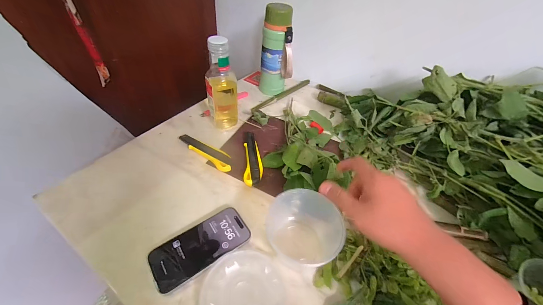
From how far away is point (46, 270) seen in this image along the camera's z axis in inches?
33.39

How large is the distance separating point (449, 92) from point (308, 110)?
0.316m

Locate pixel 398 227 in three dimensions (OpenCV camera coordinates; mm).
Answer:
(136, 80, 245)

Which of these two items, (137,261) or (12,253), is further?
(12,253)

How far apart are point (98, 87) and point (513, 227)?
3.048ft

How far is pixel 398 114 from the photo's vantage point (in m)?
0.496

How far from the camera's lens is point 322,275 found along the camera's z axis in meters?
0.343

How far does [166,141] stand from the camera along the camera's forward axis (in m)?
0.516

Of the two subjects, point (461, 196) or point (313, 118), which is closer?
point (461, 196)

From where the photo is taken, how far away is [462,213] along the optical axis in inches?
15.67

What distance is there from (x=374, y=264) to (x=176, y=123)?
0.511 meters

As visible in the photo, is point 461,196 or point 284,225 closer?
point 284,225

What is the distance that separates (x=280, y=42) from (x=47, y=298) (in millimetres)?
1207

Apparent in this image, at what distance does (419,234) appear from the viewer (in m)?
0.237

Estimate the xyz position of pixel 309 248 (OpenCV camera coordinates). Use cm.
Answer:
(6.3, 15.8, 37.7)

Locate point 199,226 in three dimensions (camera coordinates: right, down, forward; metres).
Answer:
(-0.118, 0.121, 0.373)

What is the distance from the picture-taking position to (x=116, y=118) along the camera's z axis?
67.4cm

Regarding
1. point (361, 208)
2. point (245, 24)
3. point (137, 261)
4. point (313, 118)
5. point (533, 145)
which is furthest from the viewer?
point (245, 24)

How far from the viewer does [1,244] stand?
0.614 meters

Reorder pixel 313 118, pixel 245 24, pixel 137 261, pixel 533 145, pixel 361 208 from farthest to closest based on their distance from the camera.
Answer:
pixel 245 24 > pixel 313 118 > pixel 533 145 > pixel 137 261 > pixel 361 208

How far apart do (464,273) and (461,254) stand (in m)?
0.017

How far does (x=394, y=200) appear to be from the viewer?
0.841ft

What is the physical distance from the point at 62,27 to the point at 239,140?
0.462 meters
